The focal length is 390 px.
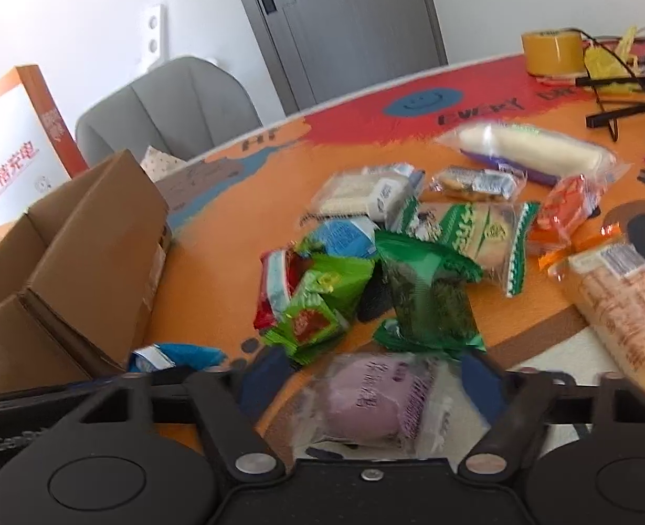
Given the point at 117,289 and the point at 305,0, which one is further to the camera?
the point at 305,0

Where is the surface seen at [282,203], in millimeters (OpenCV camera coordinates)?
(-35, -51, 334)

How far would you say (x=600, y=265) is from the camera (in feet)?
0.46

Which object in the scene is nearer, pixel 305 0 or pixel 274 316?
pixel 274 316

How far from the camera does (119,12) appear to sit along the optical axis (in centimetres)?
141.9

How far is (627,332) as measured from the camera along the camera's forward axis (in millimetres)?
114

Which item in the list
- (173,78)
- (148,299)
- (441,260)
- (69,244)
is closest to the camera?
(441,260)

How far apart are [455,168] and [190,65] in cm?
89.1

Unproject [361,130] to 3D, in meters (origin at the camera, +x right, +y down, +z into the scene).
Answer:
(0.040, -0.142, 0.404)

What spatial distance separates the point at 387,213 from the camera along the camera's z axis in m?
0.23

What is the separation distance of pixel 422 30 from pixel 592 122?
1.75 meters

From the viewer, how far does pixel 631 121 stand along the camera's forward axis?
0.25m

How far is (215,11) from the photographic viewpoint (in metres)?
1.51

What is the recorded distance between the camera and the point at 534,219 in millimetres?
184

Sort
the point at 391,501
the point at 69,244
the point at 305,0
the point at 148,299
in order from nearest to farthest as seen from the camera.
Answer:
the point at 391,501, the point at 69,244, the point at 148,299, the point at 305,0

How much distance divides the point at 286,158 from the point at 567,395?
377 millimetres

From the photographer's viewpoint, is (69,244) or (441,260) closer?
(441,260)

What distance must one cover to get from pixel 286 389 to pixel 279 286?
5.9 cm

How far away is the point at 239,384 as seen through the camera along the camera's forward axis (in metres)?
0.10

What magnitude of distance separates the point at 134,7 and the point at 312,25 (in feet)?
2.90

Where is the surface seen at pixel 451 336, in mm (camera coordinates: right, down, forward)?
(53, 31, 155)

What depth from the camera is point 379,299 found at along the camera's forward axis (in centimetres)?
20.8

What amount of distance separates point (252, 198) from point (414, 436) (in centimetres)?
28.3
